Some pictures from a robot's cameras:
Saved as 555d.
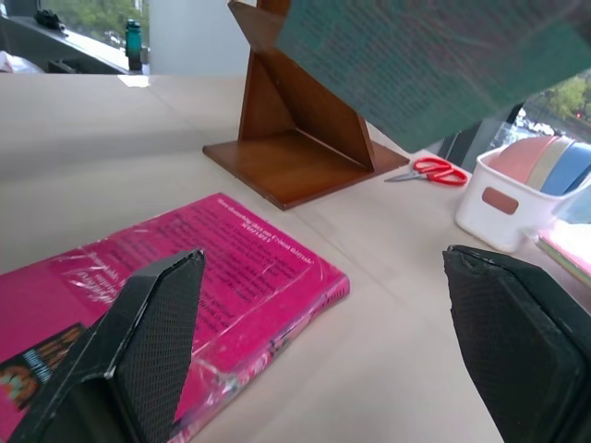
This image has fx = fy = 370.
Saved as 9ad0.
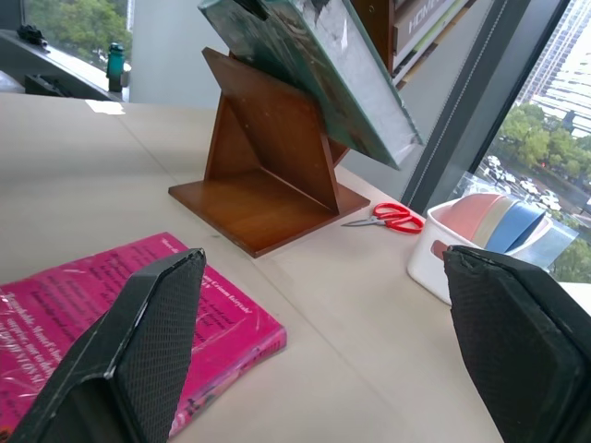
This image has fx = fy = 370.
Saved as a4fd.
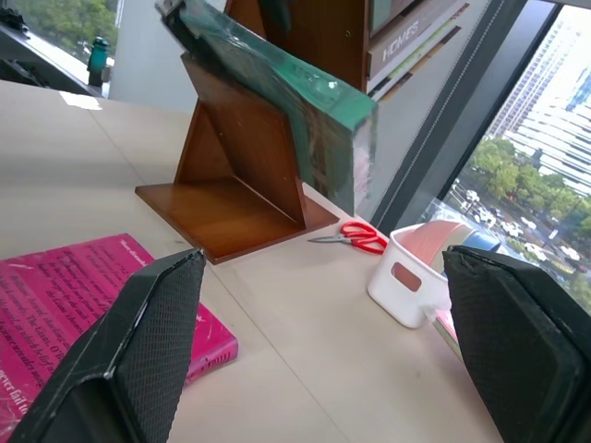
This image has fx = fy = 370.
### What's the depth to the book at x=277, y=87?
32.5 cm.

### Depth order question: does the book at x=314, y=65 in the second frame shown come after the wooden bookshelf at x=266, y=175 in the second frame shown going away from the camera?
No.

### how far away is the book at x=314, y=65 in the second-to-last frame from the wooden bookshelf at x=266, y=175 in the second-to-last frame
29.4 cm.

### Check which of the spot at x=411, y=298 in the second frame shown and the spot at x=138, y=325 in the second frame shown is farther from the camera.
The spot at x=411, y=298 in the second frame shown.

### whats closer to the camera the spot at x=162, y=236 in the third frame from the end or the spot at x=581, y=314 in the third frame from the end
The spot at x=581, y=314 in the third frame from the end.

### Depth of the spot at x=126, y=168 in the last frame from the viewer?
51.9 cm.

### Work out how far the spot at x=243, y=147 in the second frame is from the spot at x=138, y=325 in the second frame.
50.4 cm.

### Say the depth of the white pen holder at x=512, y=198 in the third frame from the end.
40.1 cm.

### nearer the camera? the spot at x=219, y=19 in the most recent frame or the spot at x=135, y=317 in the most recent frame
The spot at x=135, y=317 in the most recent frame.

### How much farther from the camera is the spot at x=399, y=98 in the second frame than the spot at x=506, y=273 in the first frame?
26.7 cm.

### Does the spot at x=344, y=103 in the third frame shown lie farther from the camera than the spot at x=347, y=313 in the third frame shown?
No.

